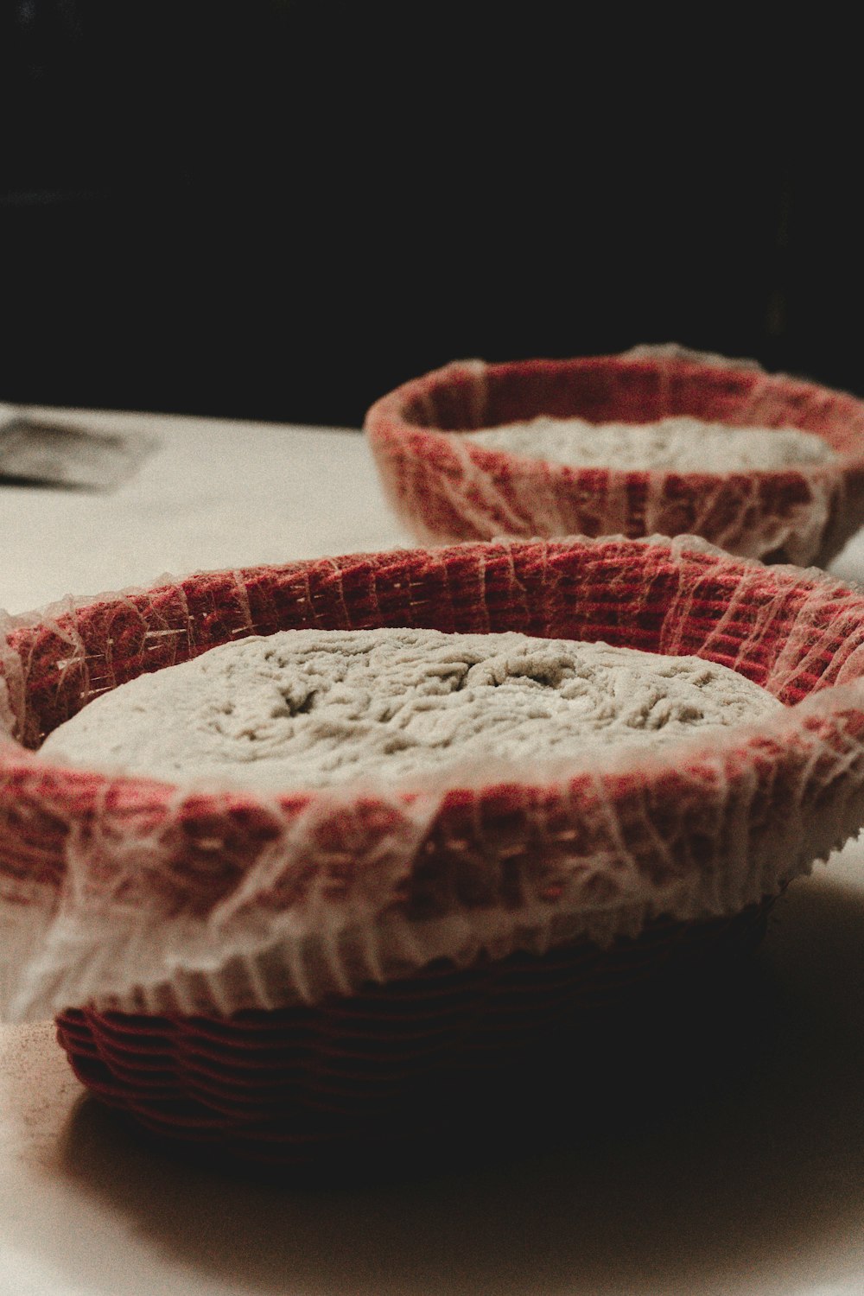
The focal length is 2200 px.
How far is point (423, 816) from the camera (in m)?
0.460
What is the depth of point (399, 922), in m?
0.466
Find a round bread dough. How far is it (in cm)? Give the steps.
Pixel: (394, 707)
Edge pixels: (41, 748), (778, 702)
Size in pixels = sqrt((778 - 41)**2 + (748 - 702)**2) = 738 px
Physical size ~ 19.0 cm
Depth = focal length * physical size / size in pixels = 2200 * 19.0 / 738 = 56.6 cm
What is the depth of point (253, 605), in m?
0.645
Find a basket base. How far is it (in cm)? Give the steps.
Pixel: (409, 1052)
Edge pixels: (93, 1094), (757, 943)
Size in pixels = sqrt((757 - 93)**2 + (1094 - 943)**2) = 681 px
Physical size ~ 15.6 cm
Depth = focal length * physical size / size in pixels = 2200 * 15.6 / 681 = 50.4 cm
